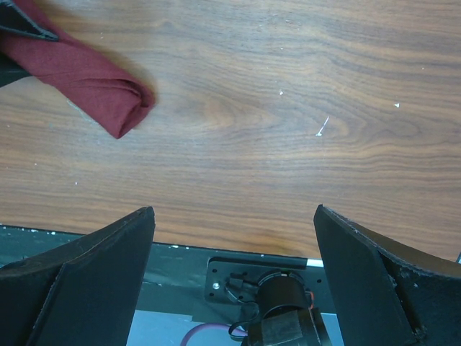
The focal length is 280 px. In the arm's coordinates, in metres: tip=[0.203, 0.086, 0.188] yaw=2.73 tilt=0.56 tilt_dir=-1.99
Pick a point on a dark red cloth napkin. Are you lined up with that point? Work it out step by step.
Dark red cloth napkin: at (104, 90)
Where the gripper would land: (234, 143)
Offset right in the picture: about -0.126 m
Offset up in the picture: about 0.059 m
Picture right, in the arm's axes = (cos(yaw), sin(yaw)) = (cos(2.73), sin(2.73)) = (-0.916, 0.400)
Picture up, in the arm's axes = (-sin(yaw), cos(yaw)) = (-0.400, -0.916)
Move = offset right * picture right + offset up * picture up = -0.126 * (-0.916, 0.400) + 0.059 * (-0.400, -0.916) = (0.092, -0.104) m
Target = tip + move = (0.203, 0.086) + (0.092, -0.104) = (0.295, -0.018) m
Length of the move = sqrt(0.092^2 + (-0.104)^2) = 0.139 m
Lined up (within 0.02 m)? 0.139 >= 0.02, so no
